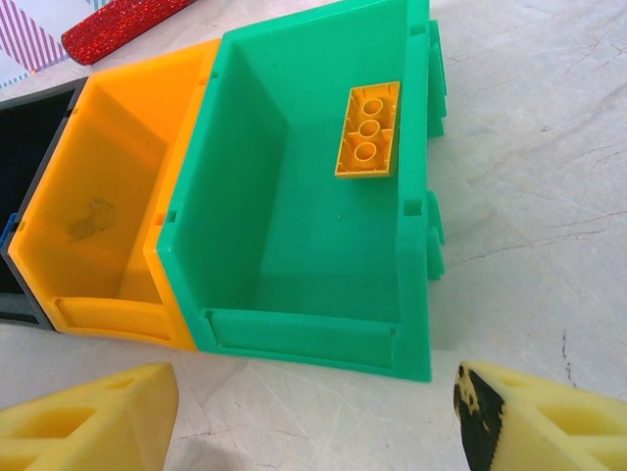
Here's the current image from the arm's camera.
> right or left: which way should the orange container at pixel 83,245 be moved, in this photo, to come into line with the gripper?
right
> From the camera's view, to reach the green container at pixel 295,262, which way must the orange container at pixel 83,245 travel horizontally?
right
